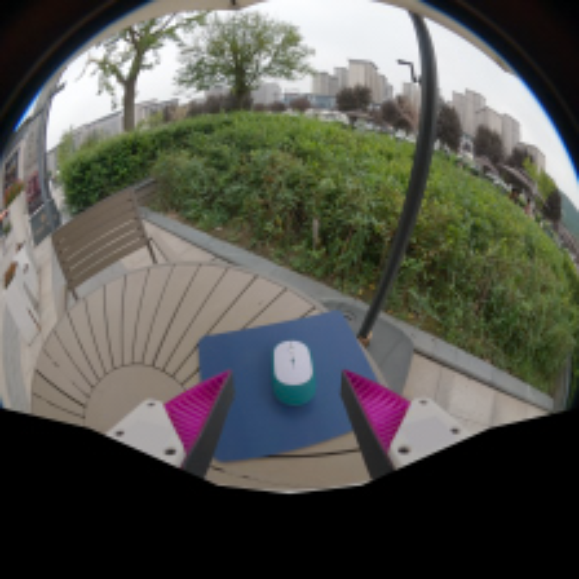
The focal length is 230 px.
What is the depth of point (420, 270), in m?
1.187
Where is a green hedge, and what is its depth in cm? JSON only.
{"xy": [476, 275], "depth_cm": 109.3}
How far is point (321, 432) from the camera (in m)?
0.249
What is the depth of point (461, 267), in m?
1.122
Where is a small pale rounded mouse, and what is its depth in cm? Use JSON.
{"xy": [293, 381], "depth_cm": 26.5}
